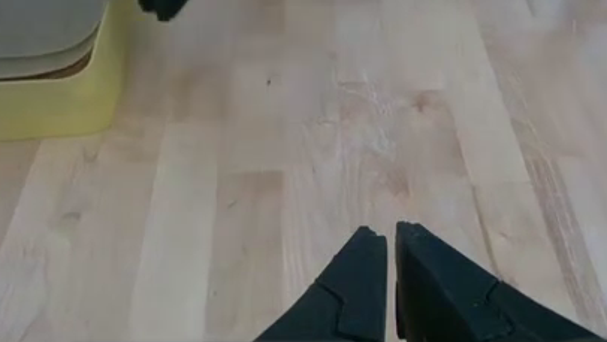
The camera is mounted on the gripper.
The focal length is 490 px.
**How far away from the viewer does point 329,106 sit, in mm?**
~402 millimetres.

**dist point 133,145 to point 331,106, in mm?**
~159 millimetres.

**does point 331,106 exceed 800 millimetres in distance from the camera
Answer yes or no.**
No.

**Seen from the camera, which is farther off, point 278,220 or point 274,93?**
Point 274,93.

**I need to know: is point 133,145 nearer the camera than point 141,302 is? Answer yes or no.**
No.

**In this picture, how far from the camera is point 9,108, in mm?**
~359 millimetres.

